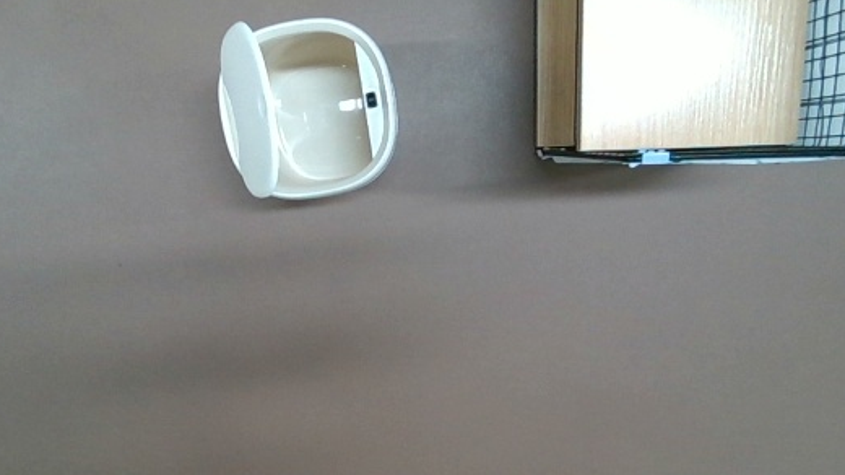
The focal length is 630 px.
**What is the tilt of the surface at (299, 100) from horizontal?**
7°

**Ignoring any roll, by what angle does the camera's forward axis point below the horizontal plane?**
82°

